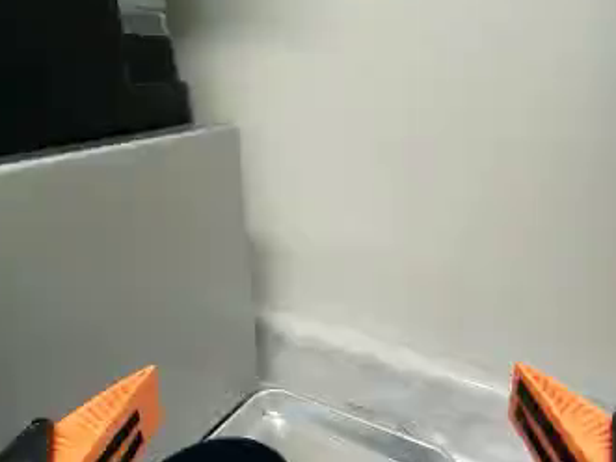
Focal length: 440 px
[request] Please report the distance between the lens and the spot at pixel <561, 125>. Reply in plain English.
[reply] Approximately 33.7 cm.
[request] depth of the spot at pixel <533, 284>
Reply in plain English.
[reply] The spot at pixel <533, 284> sits about 37.8 cm away.
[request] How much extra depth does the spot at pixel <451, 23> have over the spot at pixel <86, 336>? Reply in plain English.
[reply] The gap is 5.0 cm.
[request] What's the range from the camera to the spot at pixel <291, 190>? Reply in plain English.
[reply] Roughly 48.5 cm.
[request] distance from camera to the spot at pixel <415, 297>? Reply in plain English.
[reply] It's 44.3 cm away.
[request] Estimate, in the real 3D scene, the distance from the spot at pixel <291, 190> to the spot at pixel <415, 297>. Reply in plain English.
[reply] About 17.3 cm.
